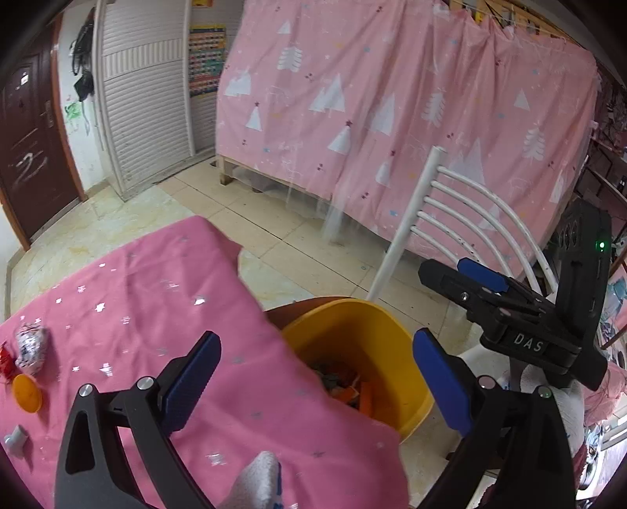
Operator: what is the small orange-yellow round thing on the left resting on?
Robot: it's resting on the pink tablecloth.
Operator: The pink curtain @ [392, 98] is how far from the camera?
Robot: about 32.3 inches
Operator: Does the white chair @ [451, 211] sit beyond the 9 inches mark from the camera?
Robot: yes
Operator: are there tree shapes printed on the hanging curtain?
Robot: yes, the curtain has white tree shapes on it.
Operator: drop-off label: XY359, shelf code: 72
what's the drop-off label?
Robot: XY359
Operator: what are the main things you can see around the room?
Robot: a covered table, a bin, a chair, a curtain and a door
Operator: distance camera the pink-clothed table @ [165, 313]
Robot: about 7.7 inches
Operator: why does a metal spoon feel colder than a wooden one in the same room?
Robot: metal conducts heat away from your hand faster than wood does.
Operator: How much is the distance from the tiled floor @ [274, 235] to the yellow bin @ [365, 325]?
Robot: about 41.4 inches
